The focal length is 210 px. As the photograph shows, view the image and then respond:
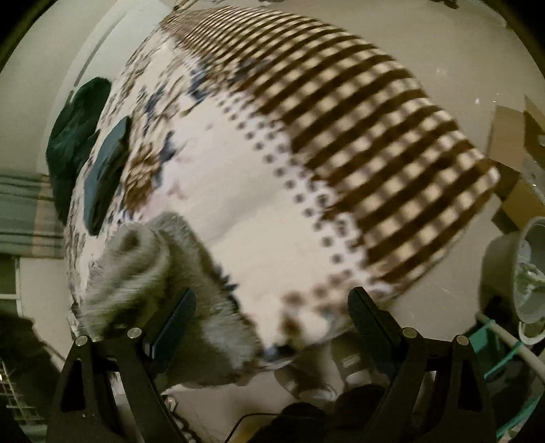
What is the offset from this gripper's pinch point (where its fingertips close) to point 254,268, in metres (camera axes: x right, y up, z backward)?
(-0.021, -0.008, -0.121)

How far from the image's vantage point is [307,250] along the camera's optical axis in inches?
8.69

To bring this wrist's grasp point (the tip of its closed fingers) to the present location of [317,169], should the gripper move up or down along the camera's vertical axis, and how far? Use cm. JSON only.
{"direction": "up", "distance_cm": 10.2}

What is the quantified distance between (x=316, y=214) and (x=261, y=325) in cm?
14.9

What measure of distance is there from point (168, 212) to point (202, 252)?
0.089m

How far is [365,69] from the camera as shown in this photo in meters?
0.171

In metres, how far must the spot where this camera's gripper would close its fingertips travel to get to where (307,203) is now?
0.118

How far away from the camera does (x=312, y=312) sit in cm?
21.6

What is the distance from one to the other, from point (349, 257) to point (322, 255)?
29mm

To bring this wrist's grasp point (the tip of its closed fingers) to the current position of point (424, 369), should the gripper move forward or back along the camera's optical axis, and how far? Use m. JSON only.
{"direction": "back", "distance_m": 0.085}

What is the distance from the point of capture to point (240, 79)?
244 millimetres

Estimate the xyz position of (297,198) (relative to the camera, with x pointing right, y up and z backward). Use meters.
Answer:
(0.029, 0.035, -0.224)

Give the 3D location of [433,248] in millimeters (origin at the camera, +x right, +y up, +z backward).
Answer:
(158, -17, -159)

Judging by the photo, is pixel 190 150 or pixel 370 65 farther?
pixel 190 150

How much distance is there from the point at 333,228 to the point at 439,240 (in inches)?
4.48

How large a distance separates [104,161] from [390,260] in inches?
24.91

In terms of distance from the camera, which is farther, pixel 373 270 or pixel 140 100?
pixel 140 100

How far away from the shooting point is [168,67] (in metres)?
0.373

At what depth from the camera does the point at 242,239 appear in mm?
258

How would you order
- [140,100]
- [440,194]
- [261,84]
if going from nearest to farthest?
[440,194] → [261,84] → [140,100]

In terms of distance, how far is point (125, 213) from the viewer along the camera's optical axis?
38.7cm

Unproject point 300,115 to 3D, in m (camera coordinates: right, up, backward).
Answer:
(0.033, 0.132, -0.210)

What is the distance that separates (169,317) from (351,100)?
0.249 m

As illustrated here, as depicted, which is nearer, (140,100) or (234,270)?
(234,270)

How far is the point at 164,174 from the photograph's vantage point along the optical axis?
31.0 centimetres

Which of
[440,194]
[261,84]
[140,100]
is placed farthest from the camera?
[140,100]

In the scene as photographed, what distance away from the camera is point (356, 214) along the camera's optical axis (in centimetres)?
19.6
